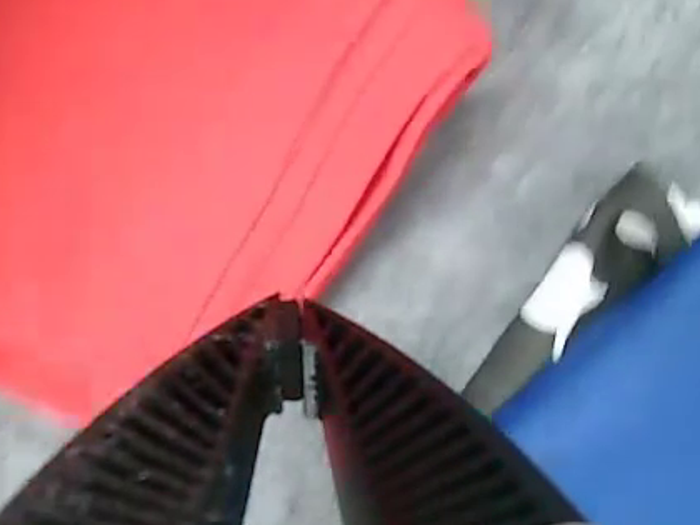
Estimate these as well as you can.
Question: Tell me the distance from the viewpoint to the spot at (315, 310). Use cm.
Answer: 13.5 cm

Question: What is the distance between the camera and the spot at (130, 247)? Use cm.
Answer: 20.1 cm

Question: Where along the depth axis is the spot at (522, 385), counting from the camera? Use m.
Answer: 0.204 m

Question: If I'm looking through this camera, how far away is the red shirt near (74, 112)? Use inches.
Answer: 7.3 in

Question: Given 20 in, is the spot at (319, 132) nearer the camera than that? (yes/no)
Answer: Yes

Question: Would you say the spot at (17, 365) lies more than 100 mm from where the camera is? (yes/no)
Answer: Yes

